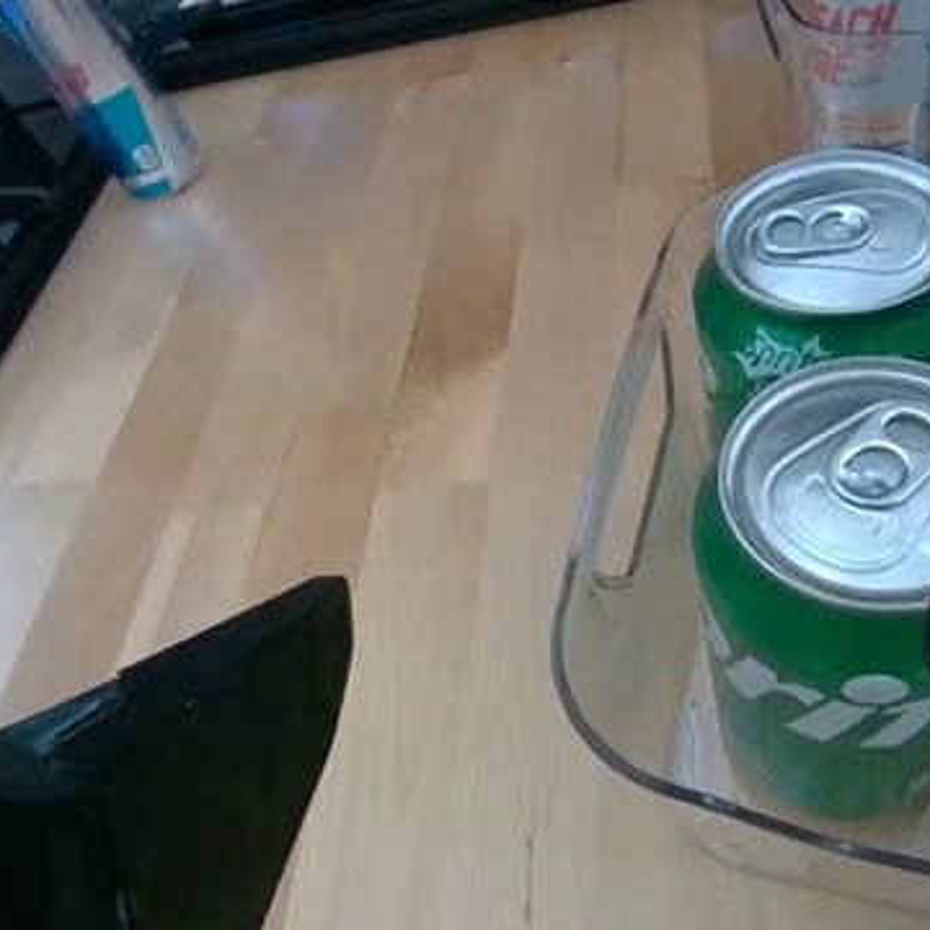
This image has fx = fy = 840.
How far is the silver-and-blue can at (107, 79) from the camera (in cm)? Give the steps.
True size ≈ 4.7 cm
Endpoints: (67, 110), (132, 62)
Size in pixels = sqrt((132 - 67)^2 + (110 - 62)^2) = 81 px
Distance = focal length * true size / size in pixels = 840 * 4.7 / 81 = 48.7 cm
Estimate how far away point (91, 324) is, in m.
0.448
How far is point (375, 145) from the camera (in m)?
0.489
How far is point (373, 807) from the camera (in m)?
0.259
